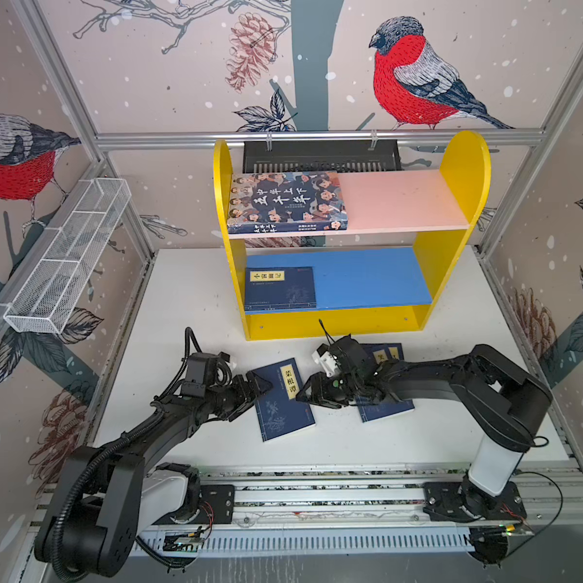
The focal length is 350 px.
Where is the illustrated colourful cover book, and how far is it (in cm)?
(261, 202), 71.6 cm
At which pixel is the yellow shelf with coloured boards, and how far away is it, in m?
(380, 278), 0.964 m
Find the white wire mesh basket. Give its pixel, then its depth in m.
(67, 250), 0.803 m
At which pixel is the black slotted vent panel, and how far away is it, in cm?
(259, 157), 93.1 cm
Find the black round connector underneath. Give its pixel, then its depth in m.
(495, 546), 0.714 m
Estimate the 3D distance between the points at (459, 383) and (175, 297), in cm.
88.3
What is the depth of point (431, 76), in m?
0.859
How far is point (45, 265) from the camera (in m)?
0.725
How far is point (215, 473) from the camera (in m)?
0.809
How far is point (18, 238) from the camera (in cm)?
71.9
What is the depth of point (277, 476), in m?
0.808
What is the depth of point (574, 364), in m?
0.867
